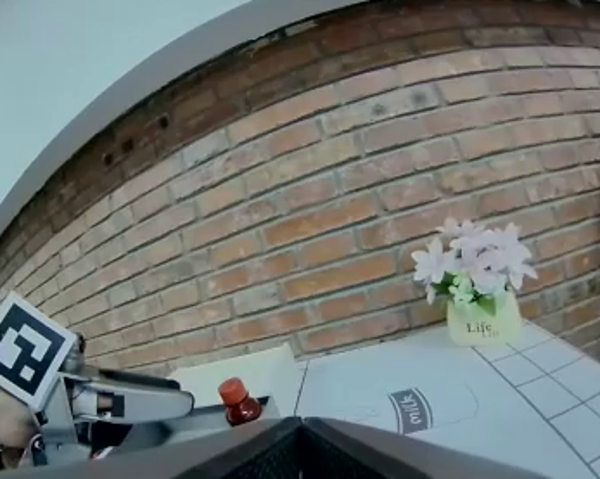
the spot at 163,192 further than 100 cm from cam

No

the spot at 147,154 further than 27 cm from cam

Yes

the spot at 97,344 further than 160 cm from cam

No

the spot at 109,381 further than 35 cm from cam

No

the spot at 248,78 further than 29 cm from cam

Yes

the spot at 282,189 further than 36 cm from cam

Yes

